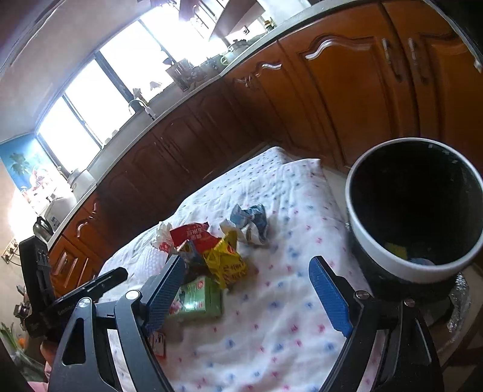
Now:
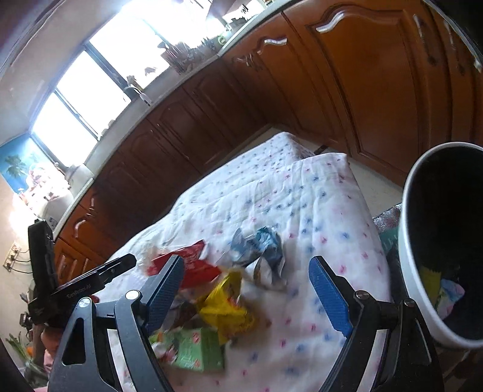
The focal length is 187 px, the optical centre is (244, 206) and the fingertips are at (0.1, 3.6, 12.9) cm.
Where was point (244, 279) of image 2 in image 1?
[239, 239]
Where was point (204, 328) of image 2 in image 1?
[207, 278]
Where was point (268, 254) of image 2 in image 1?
[256, 220]
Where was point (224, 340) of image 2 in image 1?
[222, 285]
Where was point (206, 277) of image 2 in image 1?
[210, 245]
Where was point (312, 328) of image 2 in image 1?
[288, 269]
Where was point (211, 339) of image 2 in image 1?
[212, 287]
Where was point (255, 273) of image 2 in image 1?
[247, 234]
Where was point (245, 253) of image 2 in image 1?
[240, 222]
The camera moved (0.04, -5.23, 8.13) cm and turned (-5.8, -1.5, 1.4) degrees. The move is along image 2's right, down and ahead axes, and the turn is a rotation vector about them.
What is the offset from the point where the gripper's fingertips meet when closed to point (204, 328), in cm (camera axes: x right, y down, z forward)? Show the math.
Match in image 1: (207, 278)
Lens distortion: too large to triangulate
Depth by eye ≈ 15.3 cm
Right of the camera ≈ -4.0 cm
Down from the camera ≈ 12.1 cm
Offset = (right, down, depth) - fingertips = (-4.0, 12.1, 15.3) - (0.1, 3.6, 12.9) = (-4.1, 8.5, 2.4) cm
If I closed now, would that point be between the fingertips? no
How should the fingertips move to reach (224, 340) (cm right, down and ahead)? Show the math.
Match in image 1: (222, 285)
Lens distortion: too large to triangulate
Depth by eye ≈ 14.3 cm
Right of the camera ≈ -2.0 cm
Down from the camera ≈ 12.7 cm
Offset = (right, down, depth) - fingertips = (-2.0, 12.7, 14.3) - (0.1, 3.6, 12.9) = (-2.1, 9.1, 1.4) cm
If I closed now, would that point be between the fingertips? no
